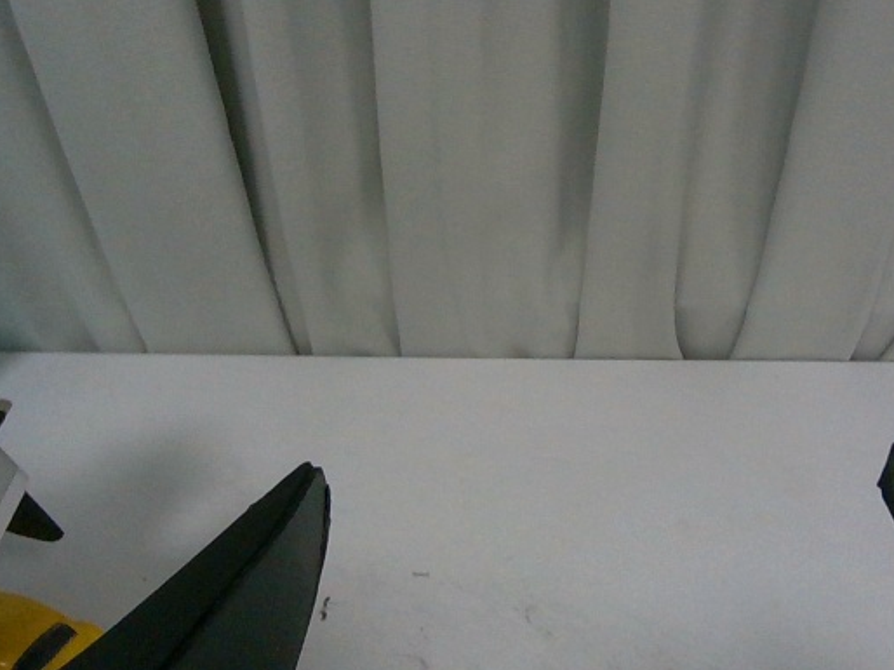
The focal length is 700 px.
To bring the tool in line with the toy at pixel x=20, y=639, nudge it left.
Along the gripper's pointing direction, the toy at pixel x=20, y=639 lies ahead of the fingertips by 118 mm.
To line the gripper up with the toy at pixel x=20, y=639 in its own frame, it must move 213 mm down.
